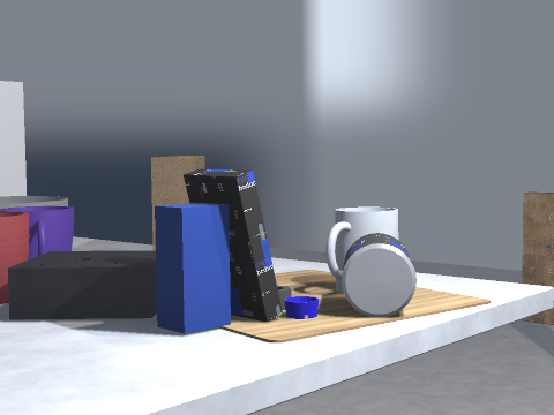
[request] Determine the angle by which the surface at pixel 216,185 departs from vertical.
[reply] 14 deg
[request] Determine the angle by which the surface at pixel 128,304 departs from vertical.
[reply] 0 deg
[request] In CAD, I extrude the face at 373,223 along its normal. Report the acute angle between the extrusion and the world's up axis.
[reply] 90 deg
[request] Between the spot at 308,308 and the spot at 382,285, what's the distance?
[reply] 7.6 centimetres
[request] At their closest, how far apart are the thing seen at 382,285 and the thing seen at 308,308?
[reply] 2.6 centimetres
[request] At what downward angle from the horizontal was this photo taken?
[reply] 4 deg
